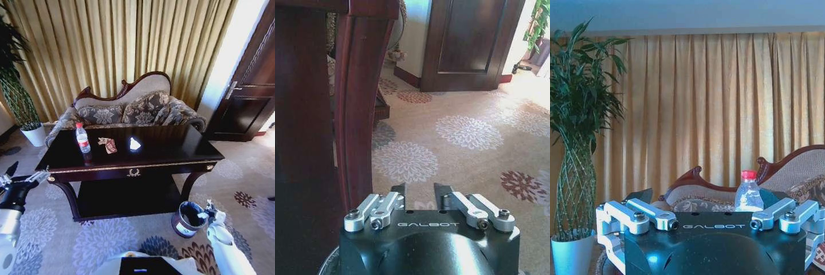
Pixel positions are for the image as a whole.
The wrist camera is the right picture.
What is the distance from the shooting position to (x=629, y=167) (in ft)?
8.468

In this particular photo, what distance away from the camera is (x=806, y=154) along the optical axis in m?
1.920

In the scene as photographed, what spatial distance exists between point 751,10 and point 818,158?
56.70 inches

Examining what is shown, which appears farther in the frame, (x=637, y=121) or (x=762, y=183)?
(x=637, y=121)

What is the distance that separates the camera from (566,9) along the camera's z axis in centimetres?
202.4

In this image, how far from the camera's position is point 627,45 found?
8.592ft

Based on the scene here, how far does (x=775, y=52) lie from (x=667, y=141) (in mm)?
1594

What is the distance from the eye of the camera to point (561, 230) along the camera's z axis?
1.861 meters

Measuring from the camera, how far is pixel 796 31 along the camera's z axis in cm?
249.2

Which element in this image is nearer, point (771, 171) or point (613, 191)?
point (771, 171)

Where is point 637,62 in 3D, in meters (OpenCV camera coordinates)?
(-0.572, -0.871, 2.635)

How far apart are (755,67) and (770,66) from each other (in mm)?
170

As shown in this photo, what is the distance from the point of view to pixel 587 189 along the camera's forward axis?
1.921 meters

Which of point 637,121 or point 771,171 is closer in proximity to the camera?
point 771,171

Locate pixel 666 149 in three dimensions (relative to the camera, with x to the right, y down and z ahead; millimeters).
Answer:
(-236, 135, 2575)

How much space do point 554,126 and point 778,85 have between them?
2281mm

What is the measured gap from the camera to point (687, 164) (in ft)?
8.302

